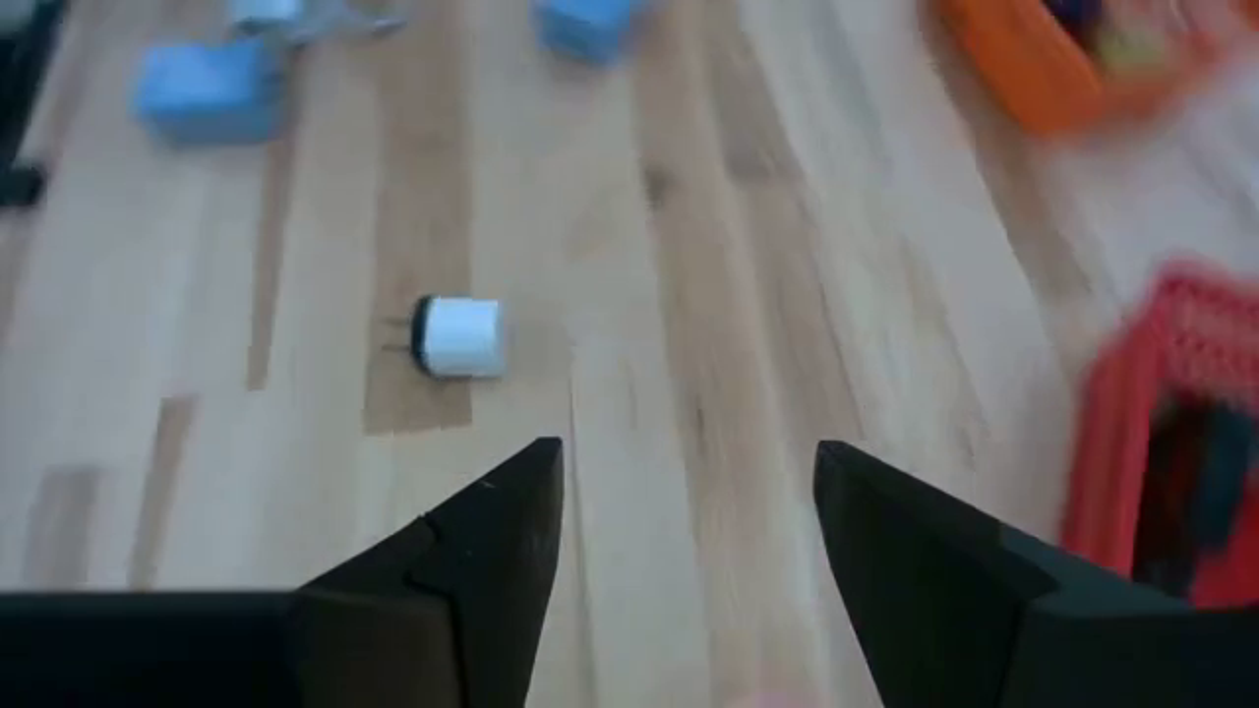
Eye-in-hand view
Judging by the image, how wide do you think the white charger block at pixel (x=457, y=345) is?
0.034 metres

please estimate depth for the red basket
0.261 metres

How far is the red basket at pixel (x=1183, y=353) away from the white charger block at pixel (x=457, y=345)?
0.299 metres

